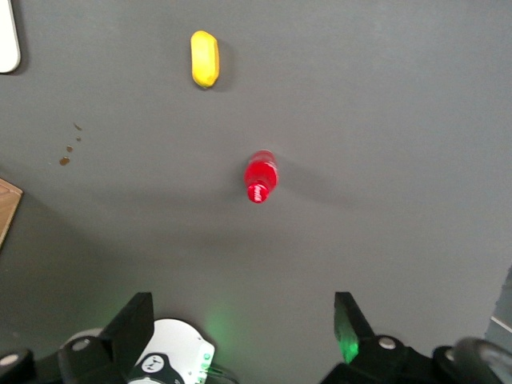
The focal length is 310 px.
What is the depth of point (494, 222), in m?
0.590
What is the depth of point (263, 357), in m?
0.694
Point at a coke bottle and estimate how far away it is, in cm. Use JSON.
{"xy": [260, 178], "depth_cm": 41.7}
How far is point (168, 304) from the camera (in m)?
0.661
